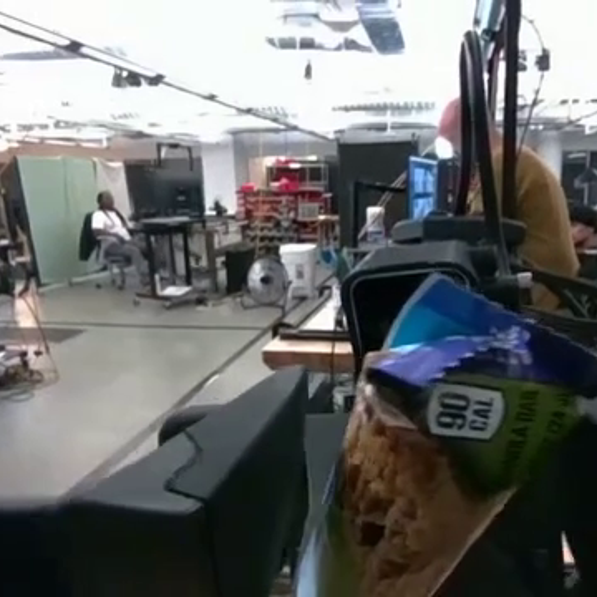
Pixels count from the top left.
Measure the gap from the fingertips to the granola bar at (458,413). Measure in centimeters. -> 3.4 centimeters
